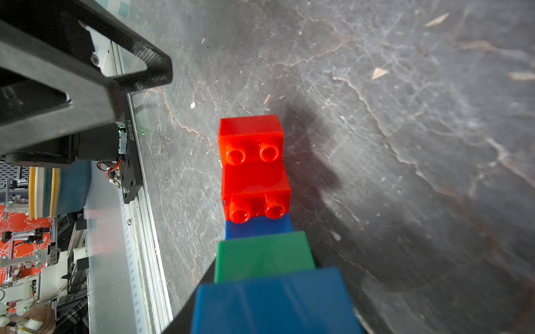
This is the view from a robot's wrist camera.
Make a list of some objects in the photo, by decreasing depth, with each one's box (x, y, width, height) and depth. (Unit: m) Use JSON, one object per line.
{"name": "red toy block", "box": [218, 115, 65, 53], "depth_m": 0.089}
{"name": "red toy block", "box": [222, 159, 69, 65], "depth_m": 0.085}

